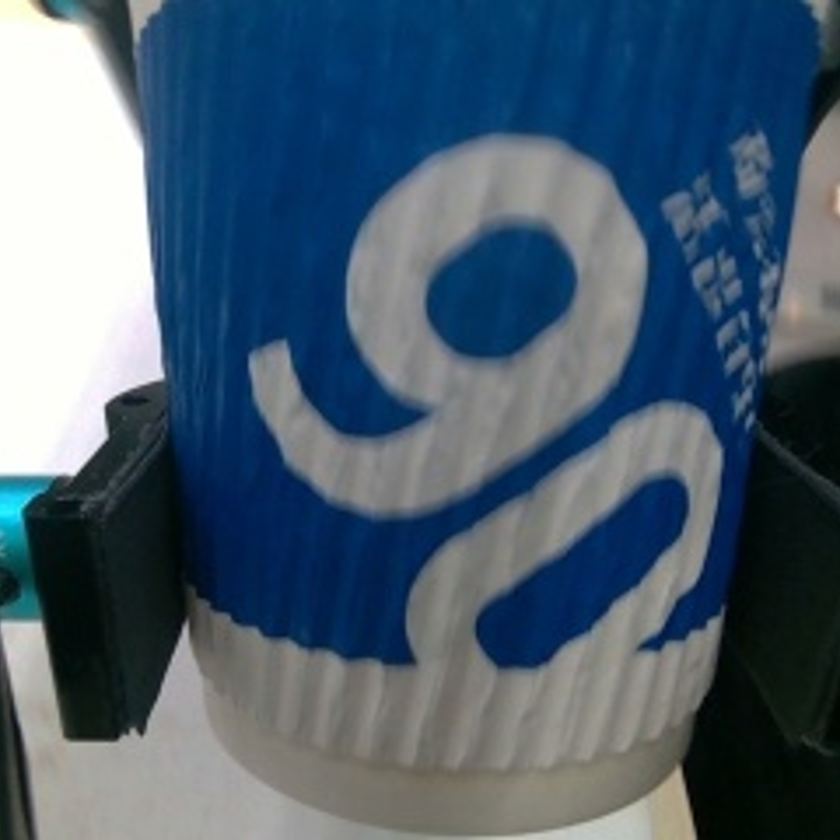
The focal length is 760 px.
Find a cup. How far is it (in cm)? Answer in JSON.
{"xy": [470, 183], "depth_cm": 5.9}
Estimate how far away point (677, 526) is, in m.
0.07
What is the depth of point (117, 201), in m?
0.32
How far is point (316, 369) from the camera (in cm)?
6.6
